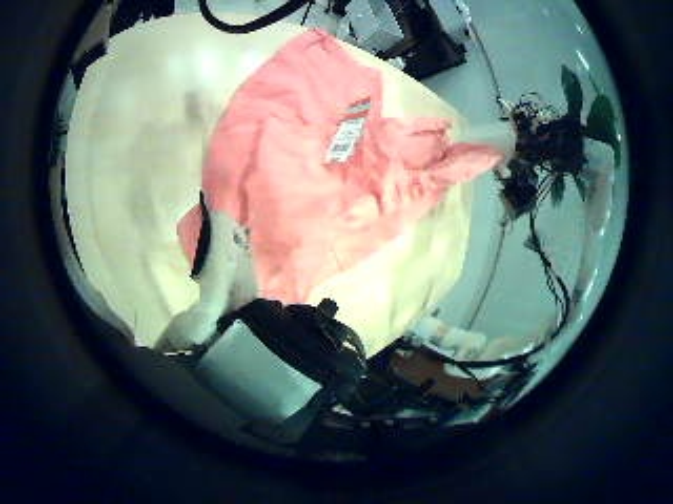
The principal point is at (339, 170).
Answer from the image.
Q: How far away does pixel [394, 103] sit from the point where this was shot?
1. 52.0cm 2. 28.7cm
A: 2.
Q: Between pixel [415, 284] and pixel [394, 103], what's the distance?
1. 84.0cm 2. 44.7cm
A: 2.
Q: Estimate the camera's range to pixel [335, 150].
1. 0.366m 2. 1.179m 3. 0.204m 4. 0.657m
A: 3.
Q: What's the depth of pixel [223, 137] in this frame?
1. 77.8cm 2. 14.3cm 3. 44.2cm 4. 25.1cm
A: 2.
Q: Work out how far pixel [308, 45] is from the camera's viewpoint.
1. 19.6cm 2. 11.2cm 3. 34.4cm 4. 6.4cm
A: 1.
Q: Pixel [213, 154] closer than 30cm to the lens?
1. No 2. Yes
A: 2.
